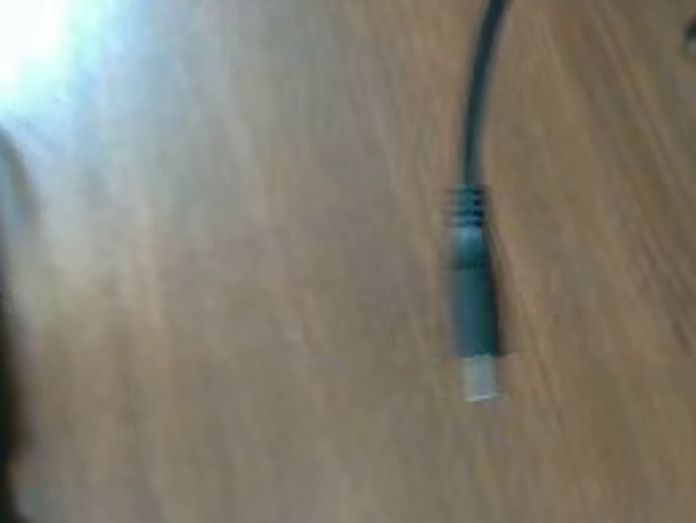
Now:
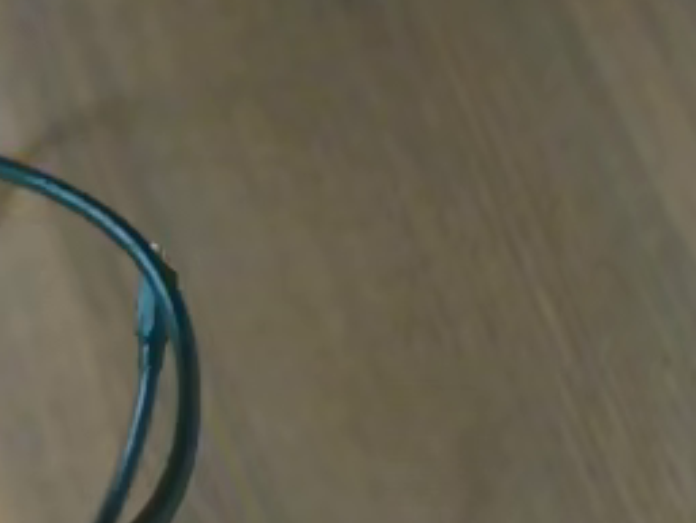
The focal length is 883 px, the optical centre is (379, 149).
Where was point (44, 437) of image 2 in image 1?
[559, 214]
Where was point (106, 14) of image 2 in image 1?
out of view
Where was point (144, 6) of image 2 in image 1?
out of view
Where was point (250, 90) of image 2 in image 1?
out of view
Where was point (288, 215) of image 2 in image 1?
out of view
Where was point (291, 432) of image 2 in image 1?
out of view
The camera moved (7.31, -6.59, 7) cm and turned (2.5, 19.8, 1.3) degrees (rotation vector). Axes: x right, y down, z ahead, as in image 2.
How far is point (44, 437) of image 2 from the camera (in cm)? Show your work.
Match in image 1: (559, 214)
Lens distortion: small
Corrected for the turn = (559, 214) rotated by (-2.5, -19.8, -1.3) degrees = (252, 252)
Disparity in x = 252 − 44 = 208 px
Pixels from centre = 252 − 379 = -127 px
Depth = (focal length × move right − pixels from centre × move ahead) / disparity = (883 × 7.31 − (-127) × 7) / 208 = (6454.73 − (-889)) / 208 = 7343.73 / 208 = 35.3 cm
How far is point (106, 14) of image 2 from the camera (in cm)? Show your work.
Match in image 1: out of view, so can't triangulate
Estimated depth ≈ 41.2 cm
